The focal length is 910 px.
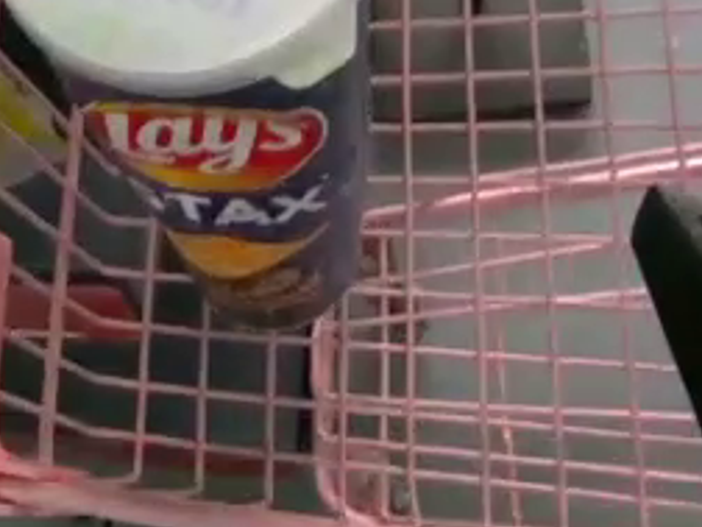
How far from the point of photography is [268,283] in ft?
0.914

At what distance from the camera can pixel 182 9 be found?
0.146 m

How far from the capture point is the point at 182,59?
0.477 feet

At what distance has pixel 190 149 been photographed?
183 millimetres

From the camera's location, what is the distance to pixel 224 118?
0.552 feet

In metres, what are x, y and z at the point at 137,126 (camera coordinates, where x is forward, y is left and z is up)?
(0.173, 0.042, 0.026)

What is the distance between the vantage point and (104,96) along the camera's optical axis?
0.521 ft

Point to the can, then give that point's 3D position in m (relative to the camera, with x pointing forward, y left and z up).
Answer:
(210,79), at (0.147, 0.024, 0.030)

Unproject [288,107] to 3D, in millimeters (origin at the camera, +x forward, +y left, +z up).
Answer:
(169, 12, 29)

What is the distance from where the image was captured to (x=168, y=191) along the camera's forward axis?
21.0 cm

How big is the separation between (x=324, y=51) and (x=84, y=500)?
0.144 meters

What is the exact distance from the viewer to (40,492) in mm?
231
